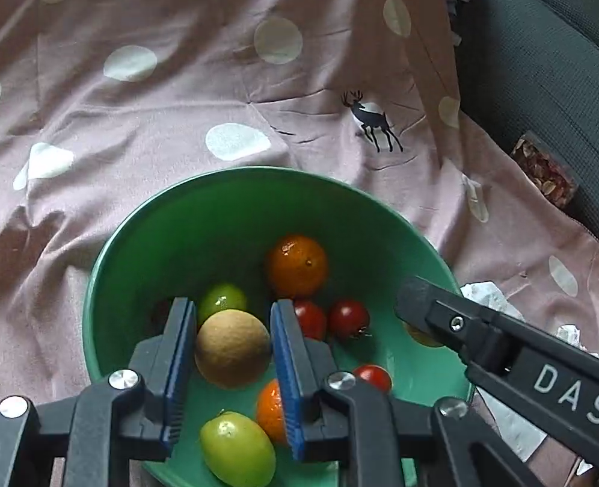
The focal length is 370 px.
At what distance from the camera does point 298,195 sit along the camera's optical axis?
0.797ft

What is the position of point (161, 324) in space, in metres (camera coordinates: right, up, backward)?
(-0.086, -0.053, -0.220)

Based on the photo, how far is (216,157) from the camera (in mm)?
339

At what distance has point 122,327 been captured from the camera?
18.0 centimetres

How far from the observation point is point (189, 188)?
0.677ft

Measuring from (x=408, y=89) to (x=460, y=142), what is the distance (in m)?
0.115

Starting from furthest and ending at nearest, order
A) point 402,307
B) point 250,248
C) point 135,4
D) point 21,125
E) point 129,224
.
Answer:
point 135,4, point 21,125, point 250,248, point 129,224, point 402,307

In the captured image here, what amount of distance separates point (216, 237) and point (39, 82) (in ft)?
0.982

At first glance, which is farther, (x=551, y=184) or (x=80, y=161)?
(x=551, y=184)

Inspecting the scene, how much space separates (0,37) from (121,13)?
16.6 cm

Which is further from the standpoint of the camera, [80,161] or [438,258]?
[80,161]

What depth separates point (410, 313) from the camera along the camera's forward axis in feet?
0.446

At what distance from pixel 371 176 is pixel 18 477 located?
1.292 ft

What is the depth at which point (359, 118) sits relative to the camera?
1.458 ft

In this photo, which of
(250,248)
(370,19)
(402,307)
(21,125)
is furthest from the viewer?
(370,19)

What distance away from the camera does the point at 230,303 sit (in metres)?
0.217

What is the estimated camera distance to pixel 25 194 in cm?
21.1

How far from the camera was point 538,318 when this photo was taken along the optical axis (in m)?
0.342

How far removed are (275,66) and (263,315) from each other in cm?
33.7

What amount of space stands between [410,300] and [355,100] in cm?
39.0

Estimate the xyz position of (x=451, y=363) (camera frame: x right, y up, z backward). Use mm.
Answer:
(89, -68, -190)

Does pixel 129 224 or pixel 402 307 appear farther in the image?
pixel 129 224

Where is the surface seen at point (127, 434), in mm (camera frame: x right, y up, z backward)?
(-35, -42, -65)
